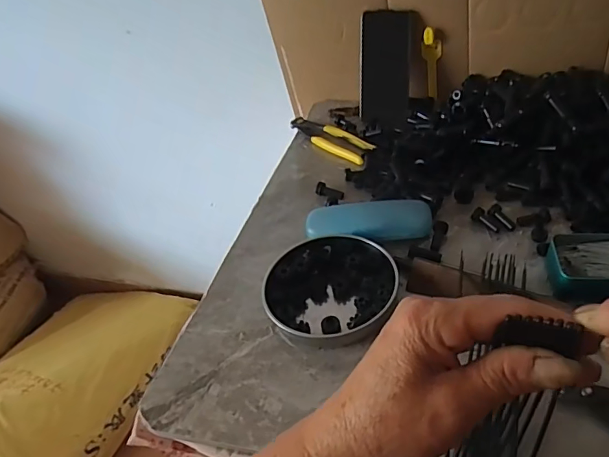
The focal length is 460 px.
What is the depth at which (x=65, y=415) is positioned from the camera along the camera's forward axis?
1150 mm

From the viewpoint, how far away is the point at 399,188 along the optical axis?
61.4 centimetres

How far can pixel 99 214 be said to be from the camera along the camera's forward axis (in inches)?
59.11

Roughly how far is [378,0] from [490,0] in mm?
171

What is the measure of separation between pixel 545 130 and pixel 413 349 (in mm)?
536

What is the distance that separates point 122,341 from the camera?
133.2cm

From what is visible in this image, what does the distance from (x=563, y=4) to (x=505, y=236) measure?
375mm

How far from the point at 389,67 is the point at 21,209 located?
1308mm

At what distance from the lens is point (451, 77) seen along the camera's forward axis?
760 mm

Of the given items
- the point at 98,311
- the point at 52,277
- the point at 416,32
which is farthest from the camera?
the point at 52,277

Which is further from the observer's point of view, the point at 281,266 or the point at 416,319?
the point at 281,266

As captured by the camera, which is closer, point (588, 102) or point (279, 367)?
point (279, 367)

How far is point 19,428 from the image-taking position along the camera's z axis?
44.18 inches

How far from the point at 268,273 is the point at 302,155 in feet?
0.90

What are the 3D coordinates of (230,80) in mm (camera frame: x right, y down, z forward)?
(-201, -425, 1387)

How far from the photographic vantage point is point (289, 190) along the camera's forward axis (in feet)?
2.22

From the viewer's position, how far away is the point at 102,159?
4.646ft

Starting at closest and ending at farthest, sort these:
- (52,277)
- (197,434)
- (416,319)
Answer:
1. (416,319)
2. (197,434)
3. (52,277)

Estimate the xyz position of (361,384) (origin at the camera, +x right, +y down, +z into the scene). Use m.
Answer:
(0.027, 0.073, 0.210)

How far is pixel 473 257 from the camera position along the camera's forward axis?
510mm

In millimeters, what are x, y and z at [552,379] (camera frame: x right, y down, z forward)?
(109, 67, 187)

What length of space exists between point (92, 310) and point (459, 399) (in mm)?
1527
